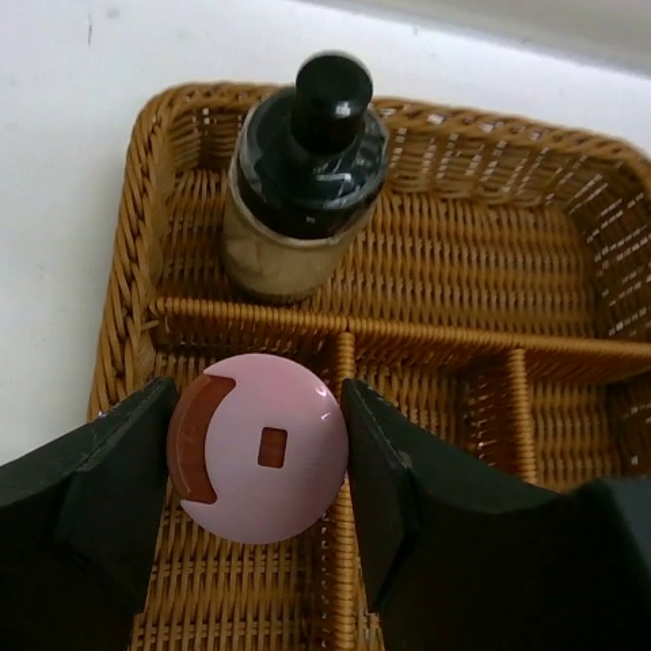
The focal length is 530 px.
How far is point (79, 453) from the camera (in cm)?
9.1
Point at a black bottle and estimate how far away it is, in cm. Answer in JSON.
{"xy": [297, 190], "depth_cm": 19.4}
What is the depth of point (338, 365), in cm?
23.5
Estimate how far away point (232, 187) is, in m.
0.217
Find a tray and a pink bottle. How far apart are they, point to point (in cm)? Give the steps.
Tray: at (487, 270), depth ≈ 31.9 cm
Pink bottle: at (258, 441), depth ≈ 12.8 cm
Difference in the image plane ≈ 14.7 cm
Depth difference = 31.9 - 12.8 = 19.1 cm
Distance = √(difference in the image plane² + depth difference²) = √(14.7² + 19.1²) = 24.1 cm
